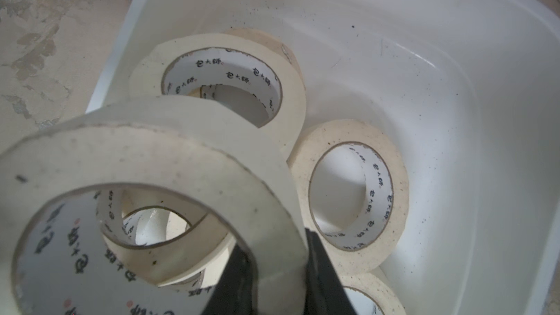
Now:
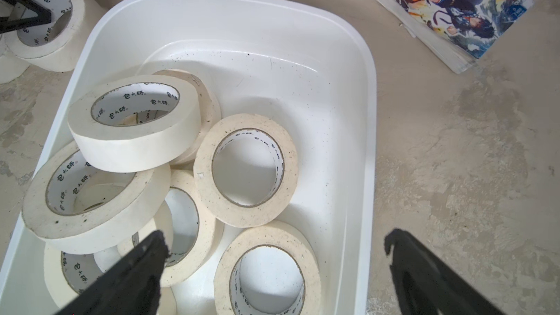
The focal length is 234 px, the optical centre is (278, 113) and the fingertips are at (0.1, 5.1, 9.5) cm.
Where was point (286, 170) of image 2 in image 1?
[395, 206]
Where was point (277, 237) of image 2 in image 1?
[365, 282]
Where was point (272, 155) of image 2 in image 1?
[364, 172]
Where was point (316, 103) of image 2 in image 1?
[432, 116]
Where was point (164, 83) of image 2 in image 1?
[253, 54]
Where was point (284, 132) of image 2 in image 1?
[397, 154]
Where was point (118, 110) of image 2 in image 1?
[185, 82]
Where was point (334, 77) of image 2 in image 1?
[469, 89]
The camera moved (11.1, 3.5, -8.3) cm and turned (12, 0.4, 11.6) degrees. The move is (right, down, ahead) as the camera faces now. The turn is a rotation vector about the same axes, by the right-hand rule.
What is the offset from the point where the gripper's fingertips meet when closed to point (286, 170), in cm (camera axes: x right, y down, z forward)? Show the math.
Same point in image 1: (395, 206)
Lens distortion: small
With the camera's turn undone = (395, 206) rotated by (-12, -0.4, -11.6) degrees = (428, 239)
Disparity in x = 428 - 286 = 142 px
Pixels from centre = 428 - 278 = 150 px
Depth = (focal length * move right - pixels from centre * move ahead) / disparity = (234 * 11.1 - 150 * (-8.3)) / 142 = (2597.4 - (-1245)) / 142 = 3842.4 / 142 = 27.1 cm
Right of the camera ≈ 0.9 cm
Down from the camera ≈ 6.2 cm
Offset = (right, down, depth) - fingertips = (0.9, 6.2, 27.1) - (0.1, 5.1, 9.5) = (0.8, 1.1, 17.6) cm
Would the fingertips close on that exact spot? no
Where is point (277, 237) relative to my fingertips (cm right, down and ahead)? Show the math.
Same point in image 1: (365, 282)
Lens distortion: small
With the camera's turn undone = (365, 282) rotated by (-12, -0.4, -11.6) degrees = (424, 343)
Disparity in x = 424 - 277 = 147 px
Pixels from centre = 424 - 278 = 146 px
Depth = (focal length * move right - pixels from centre * move ahead) / disparity = (234 * 11.1 - 146 * (-8.3)) / 147 = (2597.4 - (-1211.8)) / 147 = 3809.2 / 147 = 25.9 cm
Right of the camera ≈ -0.2 cm
Down from the camera ≈ 12.9 cm
Offset = (right, down, depth) - fingertips = (-0.2, 12.9, 25.9) - (0.1, 5.1, 9.5) = (-0.3, 7.8, 16.4) cm
Would the fingertips close on that exact spot? no
